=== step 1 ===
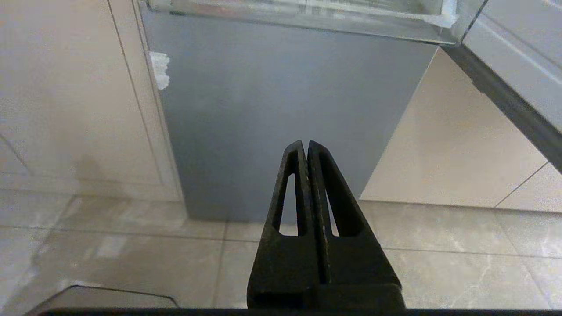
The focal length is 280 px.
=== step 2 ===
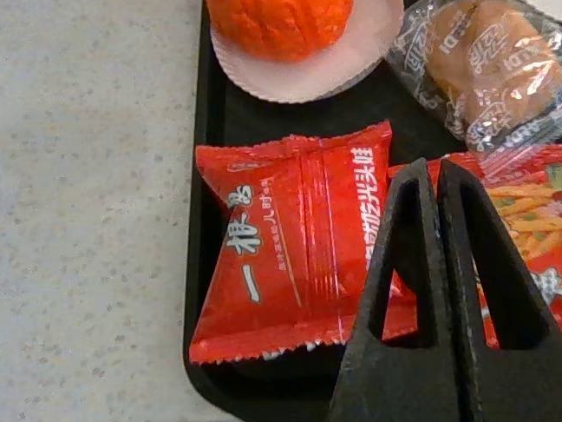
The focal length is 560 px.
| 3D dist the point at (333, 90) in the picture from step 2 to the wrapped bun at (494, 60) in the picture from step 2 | 8.2 centimeters. |
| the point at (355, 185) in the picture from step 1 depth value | 93.1 centimeters. |
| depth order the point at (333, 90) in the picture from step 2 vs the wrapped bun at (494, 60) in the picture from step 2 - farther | The point at (333, 90) in the picture from step 2. |
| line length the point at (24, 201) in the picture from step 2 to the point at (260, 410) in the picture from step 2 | 17.3 centimeters. |
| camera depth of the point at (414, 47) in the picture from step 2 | 26.2 centimeters. |
